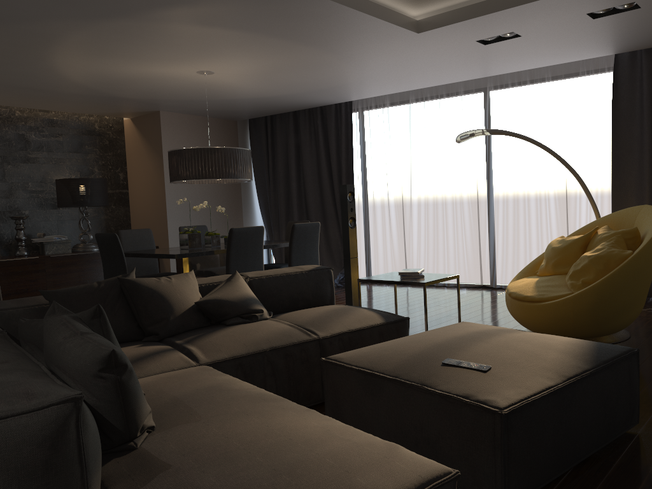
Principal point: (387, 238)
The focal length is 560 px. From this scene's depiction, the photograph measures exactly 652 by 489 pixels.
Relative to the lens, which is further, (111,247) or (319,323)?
(111,247)

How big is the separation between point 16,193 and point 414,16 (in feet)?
18.1

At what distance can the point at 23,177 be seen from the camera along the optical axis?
23.1 ft

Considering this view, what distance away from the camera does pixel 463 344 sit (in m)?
2.52

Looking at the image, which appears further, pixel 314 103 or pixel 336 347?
pixel 314 103

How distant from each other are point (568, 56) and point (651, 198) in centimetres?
164

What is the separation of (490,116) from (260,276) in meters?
4.10

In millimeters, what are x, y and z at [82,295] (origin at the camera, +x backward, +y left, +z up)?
(-2899, 1580, -291)

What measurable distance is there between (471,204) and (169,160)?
11.8 ft

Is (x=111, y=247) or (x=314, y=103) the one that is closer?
(x=111, y=247)

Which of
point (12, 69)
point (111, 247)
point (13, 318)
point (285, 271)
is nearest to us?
point (13, 318)

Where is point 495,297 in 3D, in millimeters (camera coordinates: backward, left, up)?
(-6357, -1226, -667)

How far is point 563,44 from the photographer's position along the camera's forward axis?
5170 millimetres

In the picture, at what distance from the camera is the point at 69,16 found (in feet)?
12.8

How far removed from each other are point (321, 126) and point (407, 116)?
1.31 m

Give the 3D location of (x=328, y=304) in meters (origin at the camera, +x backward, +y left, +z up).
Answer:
(-4.05, 0.43, -0.48)

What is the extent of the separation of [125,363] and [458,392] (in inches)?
44.2

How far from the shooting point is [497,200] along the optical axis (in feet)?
22.5

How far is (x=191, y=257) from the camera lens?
539cm

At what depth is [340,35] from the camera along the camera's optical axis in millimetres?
4589

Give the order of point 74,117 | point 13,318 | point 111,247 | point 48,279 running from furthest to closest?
1. point 74,117
2. point 48,279
3. point 111,247
4. point 13,318

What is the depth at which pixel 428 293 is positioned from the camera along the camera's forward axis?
690cm

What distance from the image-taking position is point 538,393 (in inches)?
79.9
